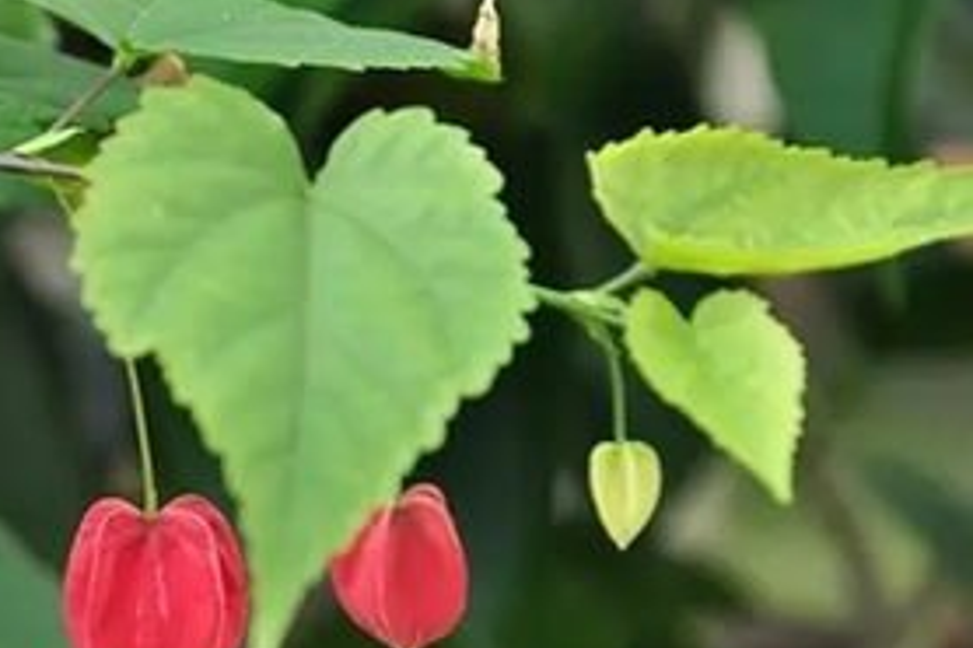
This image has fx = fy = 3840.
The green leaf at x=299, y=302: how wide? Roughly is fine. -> I'd say 2 inches.
